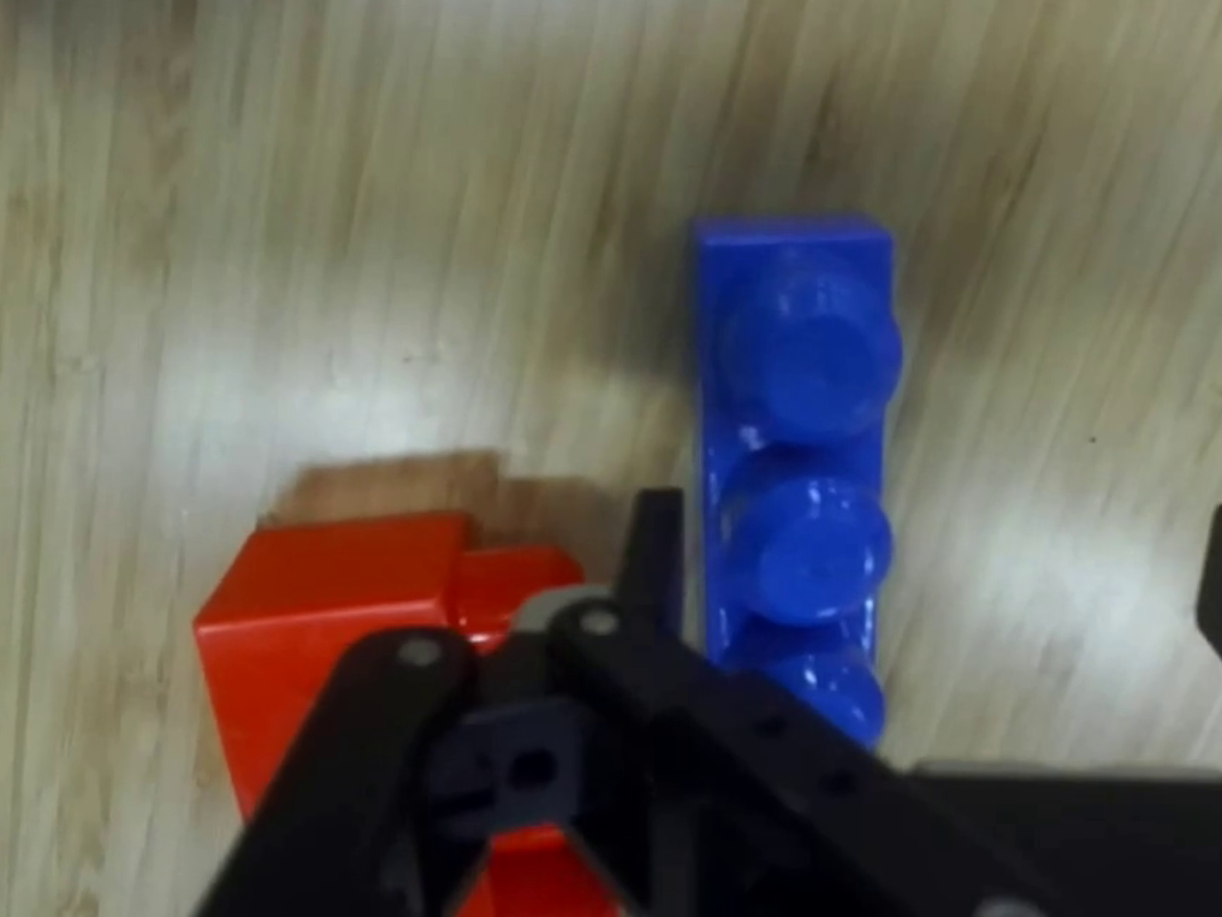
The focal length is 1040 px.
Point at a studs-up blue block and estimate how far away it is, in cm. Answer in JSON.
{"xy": [796, 271], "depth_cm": 14.5}
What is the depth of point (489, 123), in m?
0.167
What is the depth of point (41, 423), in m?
0.176
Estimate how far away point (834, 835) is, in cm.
7.8
